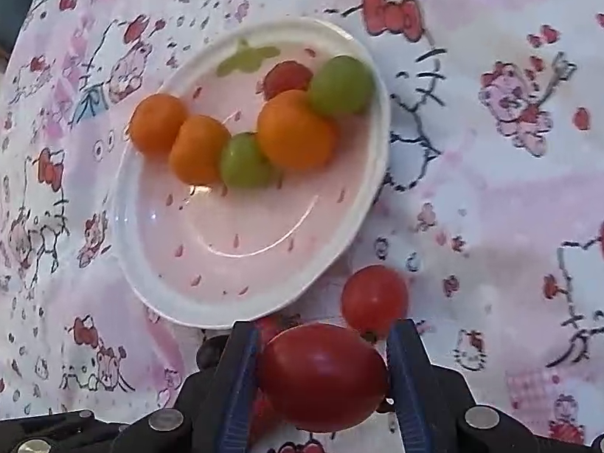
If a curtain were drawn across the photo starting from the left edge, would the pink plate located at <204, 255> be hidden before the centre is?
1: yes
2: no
1
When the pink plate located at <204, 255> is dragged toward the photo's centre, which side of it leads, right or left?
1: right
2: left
1
